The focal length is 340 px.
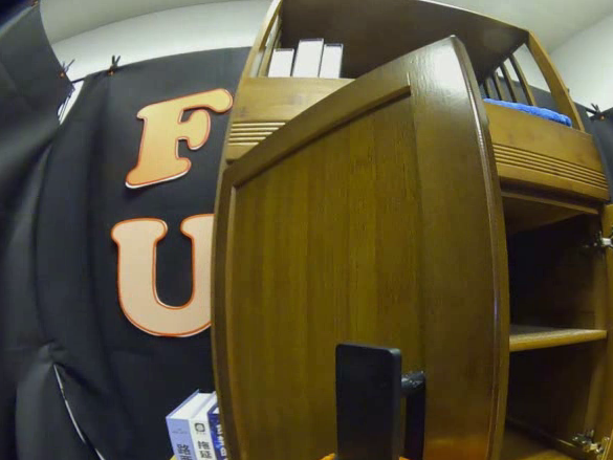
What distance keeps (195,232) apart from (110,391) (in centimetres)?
52.0

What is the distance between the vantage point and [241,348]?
0.950ft

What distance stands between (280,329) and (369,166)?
5.63 inches

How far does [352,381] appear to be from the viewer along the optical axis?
3.93 inches

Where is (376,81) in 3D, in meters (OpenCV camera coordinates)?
(0.038, -0.109, 0.194)

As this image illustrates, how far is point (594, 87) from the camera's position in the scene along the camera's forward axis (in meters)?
1.163

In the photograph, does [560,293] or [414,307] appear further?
[560,293]

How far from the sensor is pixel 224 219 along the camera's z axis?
13.49 inches

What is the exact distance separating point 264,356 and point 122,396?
0.727 m

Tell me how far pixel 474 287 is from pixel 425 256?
2.9 cm

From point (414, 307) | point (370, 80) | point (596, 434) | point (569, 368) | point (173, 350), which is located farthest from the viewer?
point (173, 350)

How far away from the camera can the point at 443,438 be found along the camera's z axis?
4.21 inches

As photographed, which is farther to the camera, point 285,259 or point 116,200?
point 116,200

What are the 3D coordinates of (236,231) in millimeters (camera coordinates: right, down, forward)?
(-69, -1, 331)

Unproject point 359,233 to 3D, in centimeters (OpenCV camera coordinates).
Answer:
(2.8, 0.2, 18.1)

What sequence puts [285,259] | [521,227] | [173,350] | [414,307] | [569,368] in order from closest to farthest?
1. [414,307]
2. [285,259]
3. [569,368]
4. [521,227]
5. [173,350]

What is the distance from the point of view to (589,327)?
0.363 metres

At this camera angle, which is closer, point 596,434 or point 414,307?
point 414,307

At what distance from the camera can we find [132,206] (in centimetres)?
74.2

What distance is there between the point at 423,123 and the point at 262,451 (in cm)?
31.6

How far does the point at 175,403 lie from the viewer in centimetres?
69.8

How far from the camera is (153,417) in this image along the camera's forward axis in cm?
69.0

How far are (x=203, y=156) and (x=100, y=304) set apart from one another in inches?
18.44
